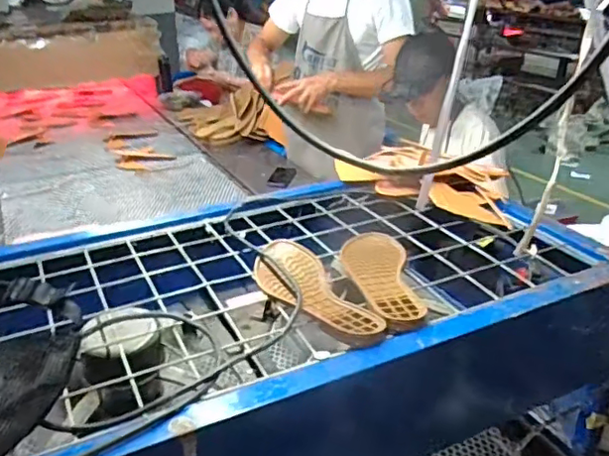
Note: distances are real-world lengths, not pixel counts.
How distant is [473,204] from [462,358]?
26.7 cm

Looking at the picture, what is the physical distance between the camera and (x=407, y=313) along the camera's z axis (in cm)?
70.5

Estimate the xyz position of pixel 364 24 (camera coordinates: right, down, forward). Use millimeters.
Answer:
(214, -728, 2103)

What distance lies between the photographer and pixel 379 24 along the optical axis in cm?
208.0

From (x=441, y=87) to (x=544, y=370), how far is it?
952mm

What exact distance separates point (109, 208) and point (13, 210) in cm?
35.2

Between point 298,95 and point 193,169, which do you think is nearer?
point 298,95

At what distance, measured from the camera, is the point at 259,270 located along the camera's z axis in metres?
0.813

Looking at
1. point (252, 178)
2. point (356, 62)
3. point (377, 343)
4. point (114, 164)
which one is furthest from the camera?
point (114, 164)

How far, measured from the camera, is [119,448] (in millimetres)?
528

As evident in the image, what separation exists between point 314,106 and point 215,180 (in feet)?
1.894

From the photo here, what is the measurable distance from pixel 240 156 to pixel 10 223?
99.1 cm

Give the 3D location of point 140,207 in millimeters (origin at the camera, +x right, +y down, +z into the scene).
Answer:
(-643, -80, 2294)

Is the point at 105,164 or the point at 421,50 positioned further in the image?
the point at 105,164

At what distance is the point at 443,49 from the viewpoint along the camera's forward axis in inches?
63.98

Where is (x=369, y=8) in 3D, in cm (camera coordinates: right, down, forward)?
(23.0, -77.8, 208.6)

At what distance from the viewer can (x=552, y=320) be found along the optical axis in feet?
3.110

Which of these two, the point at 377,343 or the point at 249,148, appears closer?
the point at 377,343

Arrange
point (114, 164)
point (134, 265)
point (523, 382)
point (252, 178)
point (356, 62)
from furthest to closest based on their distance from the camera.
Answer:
point (114, 164), point (252, 178), point (356, 62), point (523, 382), point (134, 265)

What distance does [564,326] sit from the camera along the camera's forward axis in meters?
0.925

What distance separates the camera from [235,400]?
59.6 centimetres

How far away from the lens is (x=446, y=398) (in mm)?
1011

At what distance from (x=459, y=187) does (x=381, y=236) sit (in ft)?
0.850
